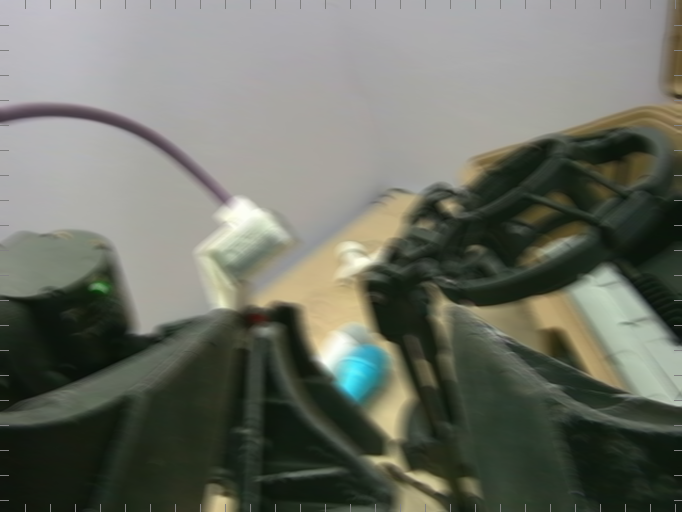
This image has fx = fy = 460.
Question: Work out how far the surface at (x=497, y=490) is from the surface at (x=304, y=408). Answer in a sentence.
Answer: They're about 0.145 m apart.

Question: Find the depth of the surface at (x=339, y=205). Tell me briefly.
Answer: Estimated at 1.002 m.

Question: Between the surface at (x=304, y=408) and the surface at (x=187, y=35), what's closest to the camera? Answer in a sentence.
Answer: That would be the surface at (x=304, y=408).

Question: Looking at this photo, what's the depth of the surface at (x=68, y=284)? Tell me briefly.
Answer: Close to 0.212 m.

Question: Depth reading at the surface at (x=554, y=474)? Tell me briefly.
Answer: Roughly 0.075 m from the viewpoint.

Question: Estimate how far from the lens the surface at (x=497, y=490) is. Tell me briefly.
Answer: 0.102 m or so.

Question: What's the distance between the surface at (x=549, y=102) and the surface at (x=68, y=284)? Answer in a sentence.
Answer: The distance is about 0.680 m.

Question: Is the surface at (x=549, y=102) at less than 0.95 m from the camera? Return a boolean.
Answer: true

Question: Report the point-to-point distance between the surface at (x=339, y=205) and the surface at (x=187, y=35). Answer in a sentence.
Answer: That's roughly 0.431 m.

